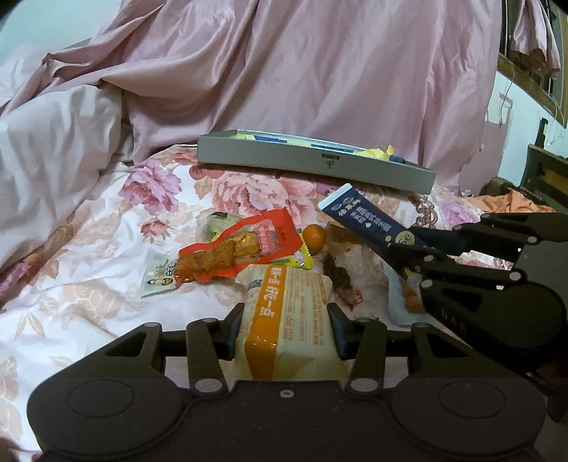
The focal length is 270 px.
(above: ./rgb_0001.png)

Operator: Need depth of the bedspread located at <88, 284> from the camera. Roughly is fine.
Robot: 20 centimetres
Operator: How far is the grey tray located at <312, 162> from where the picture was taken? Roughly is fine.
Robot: 33 centimetres
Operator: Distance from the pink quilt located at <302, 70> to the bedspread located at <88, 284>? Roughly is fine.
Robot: 63 centimetres
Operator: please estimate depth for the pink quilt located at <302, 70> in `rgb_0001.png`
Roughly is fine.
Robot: 56 centimetres
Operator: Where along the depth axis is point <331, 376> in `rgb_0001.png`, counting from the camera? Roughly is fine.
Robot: 10 centimetres
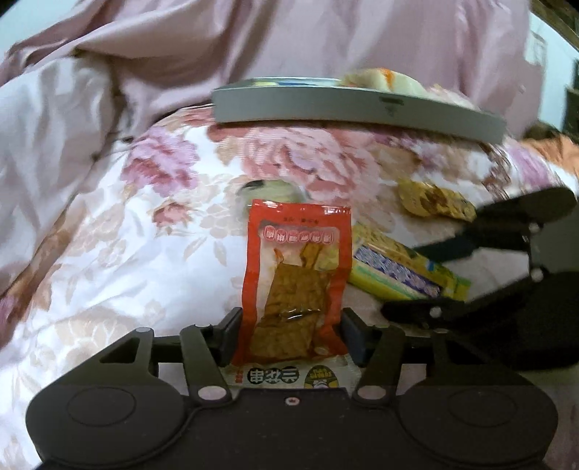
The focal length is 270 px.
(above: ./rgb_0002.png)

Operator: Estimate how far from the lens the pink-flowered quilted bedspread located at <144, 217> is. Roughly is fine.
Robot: 24 centimetres
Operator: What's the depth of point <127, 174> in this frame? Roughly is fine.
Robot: 27 centimetres
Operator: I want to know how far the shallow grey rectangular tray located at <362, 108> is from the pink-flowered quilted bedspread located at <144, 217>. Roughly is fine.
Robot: 24 centimetres
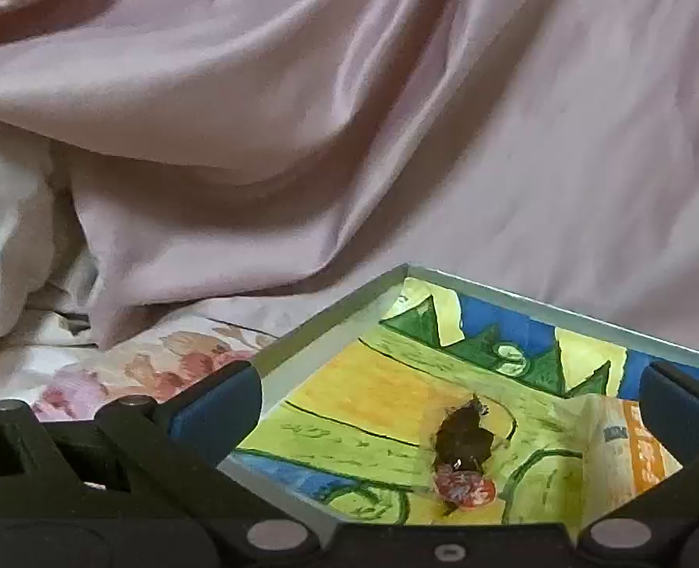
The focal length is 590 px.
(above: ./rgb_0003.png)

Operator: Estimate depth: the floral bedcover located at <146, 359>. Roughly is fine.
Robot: 31 centimetres
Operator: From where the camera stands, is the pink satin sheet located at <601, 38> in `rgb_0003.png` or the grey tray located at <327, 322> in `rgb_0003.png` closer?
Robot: the grey tray
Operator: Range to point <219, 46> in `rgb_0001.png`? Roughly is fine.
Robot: 42 centimetres
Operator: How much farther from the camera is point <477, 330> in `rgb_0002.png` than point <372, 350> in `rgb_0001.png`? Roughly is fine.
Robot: 2 centimetres
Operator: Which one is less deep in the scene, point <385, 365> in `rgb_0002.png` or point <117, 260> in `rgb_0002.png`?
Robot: point <385, 365> in `rgb_0002.png`
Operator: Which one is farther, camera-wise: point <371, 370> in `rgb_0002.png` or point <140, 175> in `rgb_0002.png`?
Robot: point <140, 175> in `rgb_0002.png`
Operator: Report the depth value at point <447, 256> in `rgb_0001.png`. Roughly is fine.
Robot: 14 centimetres
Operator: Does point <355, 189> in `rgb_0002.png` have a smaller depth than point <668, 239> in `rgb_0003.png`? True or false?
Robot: true
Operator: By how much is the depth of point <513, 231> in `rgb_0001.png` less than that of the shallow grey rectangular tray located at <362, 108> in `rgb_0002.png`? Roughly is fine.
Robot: 11 centimetres
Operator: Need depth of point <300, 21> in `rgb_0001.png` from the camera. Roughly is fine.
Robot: 50 centimetres
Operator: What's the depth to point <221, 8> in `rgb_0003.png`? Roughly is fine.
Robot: 36 centimetres
